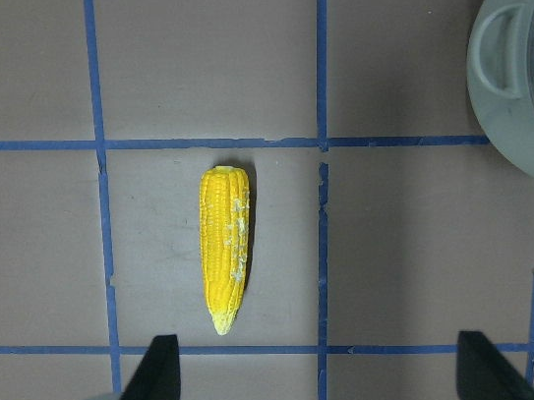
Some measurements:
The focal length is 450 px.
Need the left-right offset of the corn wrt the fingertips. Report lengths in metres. left 0.067 m
